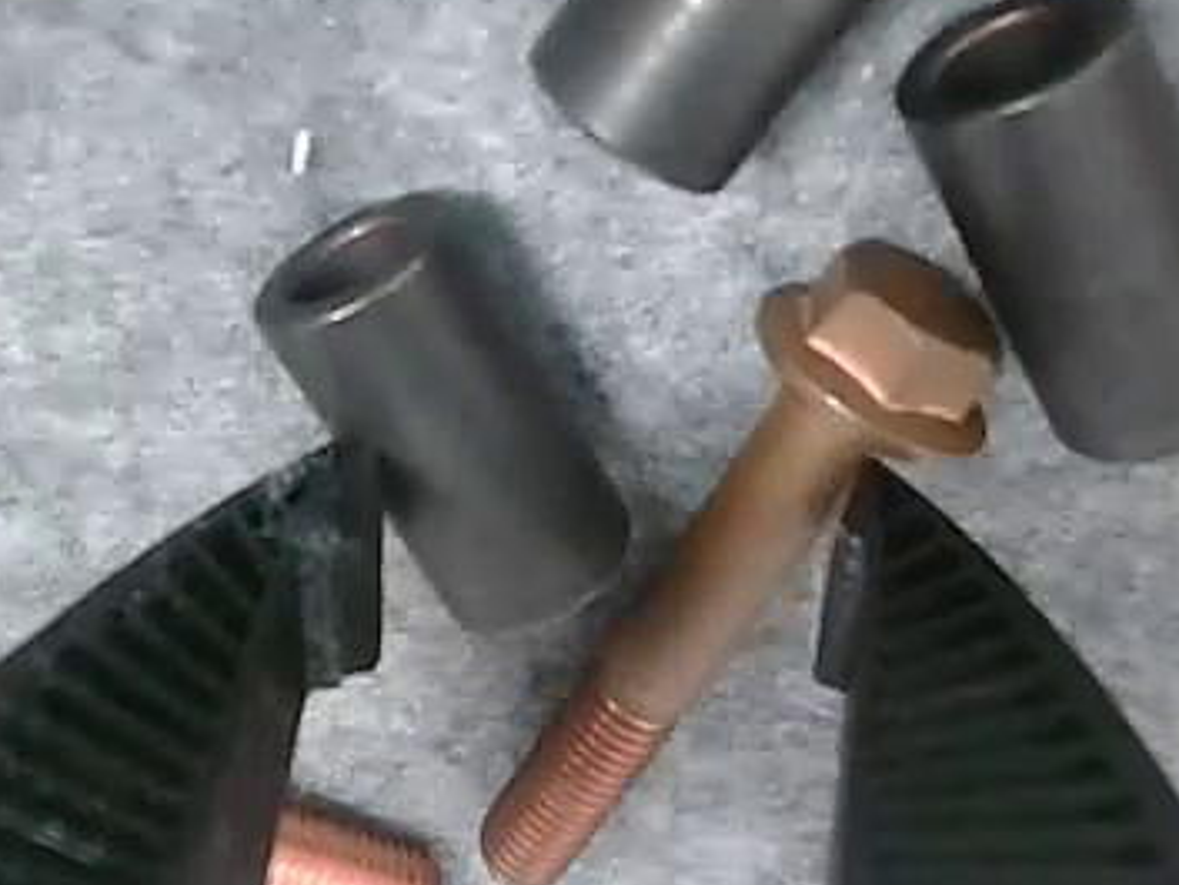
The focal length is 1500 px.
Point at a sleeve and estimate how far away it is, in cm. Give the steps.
Location: (445, 412)
Edge pixels: (340, 222), (597, 600)
Apparent size = √((597 - 340)² + (600 - 222)²) = 457 px
Physical size ≈ 3.8 cm
Distance from the camera = focal length · physical size / apparent size = 1500 · 3.8 / 457 = 12.5 cm
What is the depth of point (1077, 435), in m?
0.118
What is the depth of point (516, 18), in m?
0.118
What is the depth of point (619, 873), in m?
0.159
